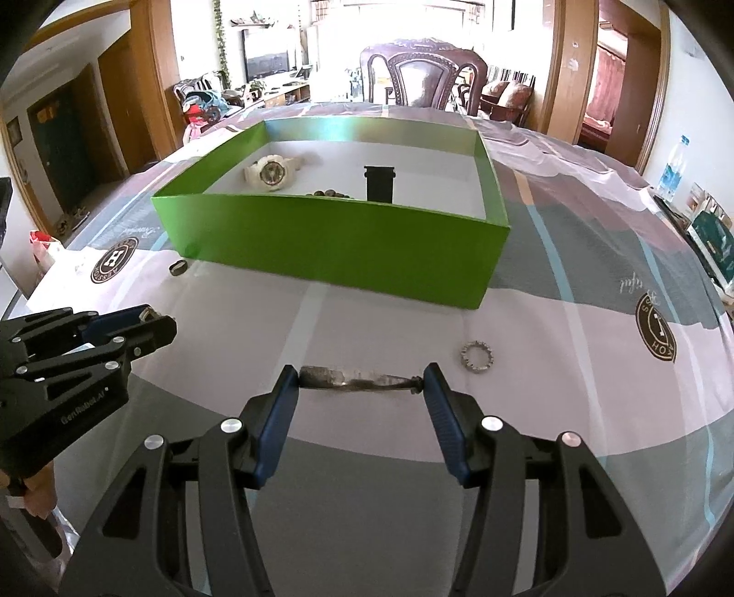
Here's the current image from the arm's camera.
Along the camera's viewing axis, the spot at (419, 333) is 18 cm out.
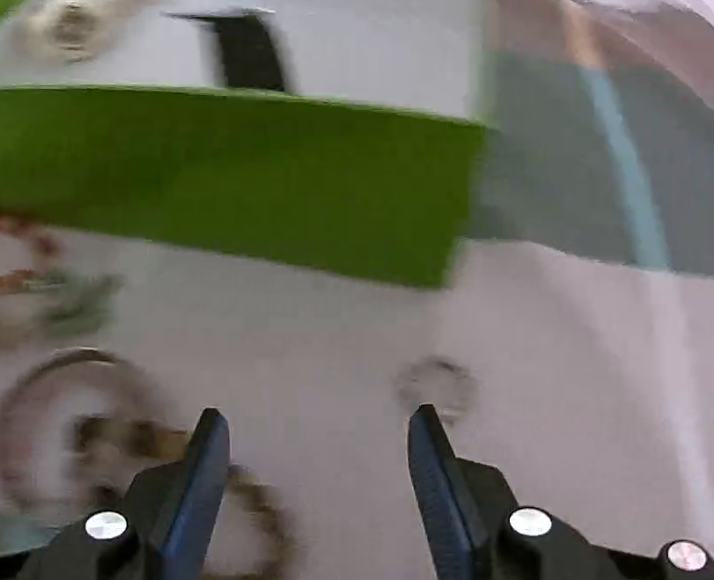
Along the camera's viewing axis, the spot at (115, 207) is 18 cm out.
